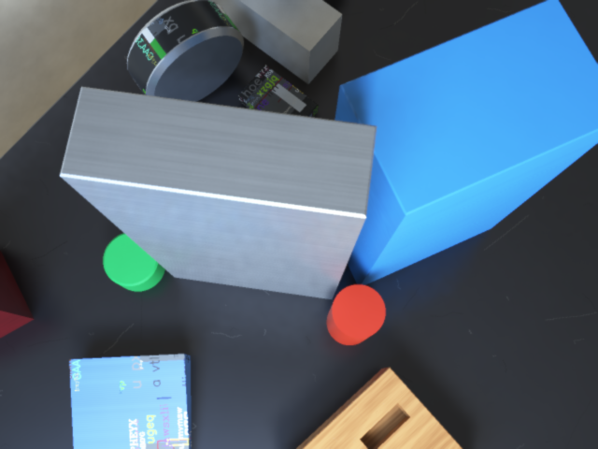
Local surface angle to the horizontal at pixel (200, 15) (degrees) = 26 degrees
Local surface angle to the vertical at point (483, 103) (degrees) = 90 degrees
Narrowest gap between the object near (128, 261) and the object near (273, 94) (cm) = 13.0 cm
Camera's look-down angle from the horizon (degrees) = 76 degrees
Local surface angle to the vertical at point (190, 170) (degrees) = 90 degrees
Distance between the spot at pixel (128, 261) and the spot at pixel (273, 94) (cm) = 17.0 cm
